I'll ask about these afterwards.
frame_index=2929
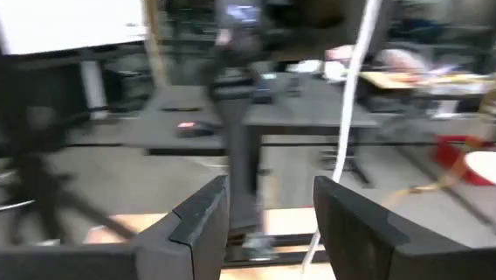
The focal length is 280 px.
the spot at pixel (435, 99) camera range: 202 centimeters.
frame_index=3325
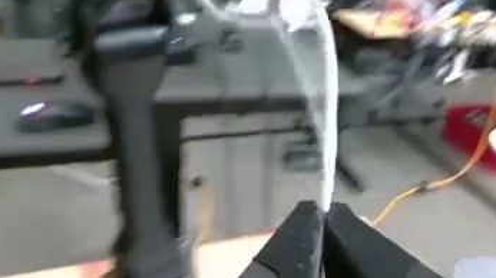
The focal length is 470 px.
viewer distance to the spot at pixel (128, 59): 43 centimeters.
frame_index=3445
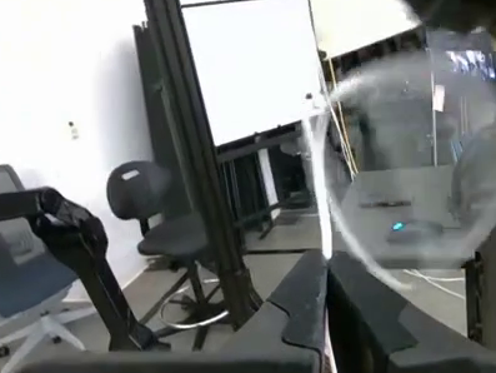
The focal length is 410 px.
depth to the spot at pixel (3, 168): 236 centimeters.
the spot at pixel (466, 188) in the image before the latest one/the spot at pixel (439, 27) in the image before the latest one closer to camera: The spot at pixel (439, 27) in the image before the latest one.
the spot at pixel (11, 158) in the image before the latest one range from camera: 77 centimeters.
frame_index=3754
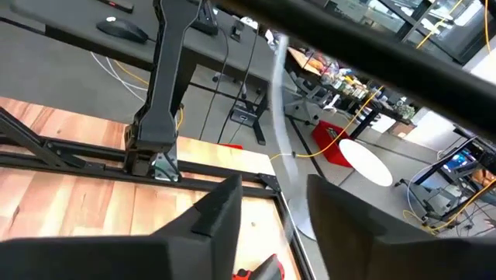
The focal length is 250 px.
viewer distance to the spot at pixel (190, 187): 59 centimeters.
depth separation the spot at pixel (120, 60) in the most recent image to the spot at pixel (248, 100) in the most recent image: 227 centimeters.
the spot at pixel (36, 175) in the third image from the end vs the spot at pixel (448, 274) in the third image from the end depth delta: 51 centimeters.
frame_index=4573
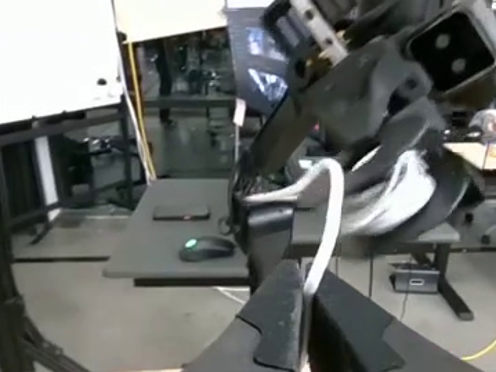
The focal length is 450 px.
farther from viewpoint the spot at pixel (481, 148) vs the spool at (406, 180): The spot at pixel (481, 148).
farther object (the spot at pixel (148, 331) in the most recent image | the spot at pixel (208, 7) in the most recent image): The spot at pixel (208, 7) in the most recent image.
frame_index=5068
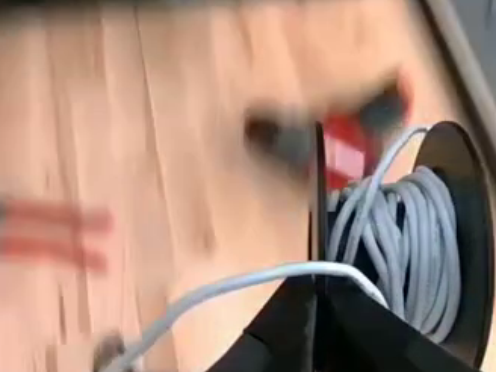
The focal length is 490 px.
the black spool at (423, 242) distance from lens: 12 centimeters.
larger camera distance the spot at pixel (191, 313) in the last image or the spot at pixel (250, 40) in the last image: The spot at pixel (250, 40) in the last image.
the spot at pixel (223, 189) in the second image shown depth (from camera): 239 centimeters.
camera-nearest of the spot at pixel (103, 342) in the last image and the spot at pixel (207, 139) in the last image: The spot at pixel (103, 342) in the last image.
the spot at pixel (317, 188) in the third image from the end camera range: 9 centimeters.
